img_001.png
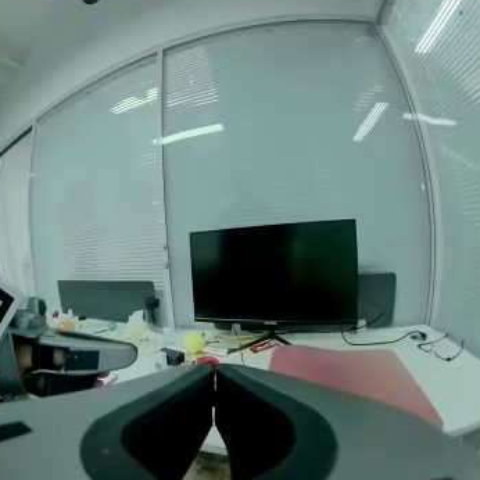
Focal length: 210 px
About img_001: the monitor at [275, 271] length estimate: 60 centimeters
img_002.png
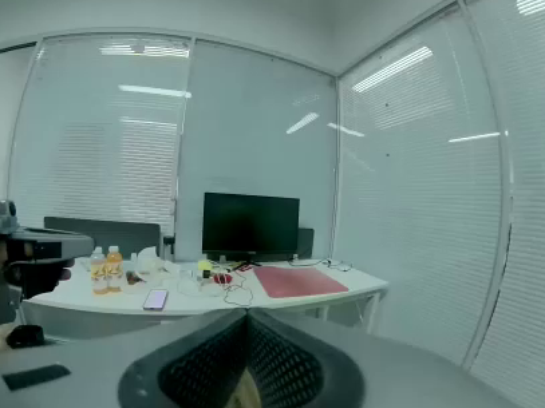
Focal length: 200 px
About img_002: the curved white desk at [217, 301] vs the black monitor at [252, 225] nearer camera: the curved white desk
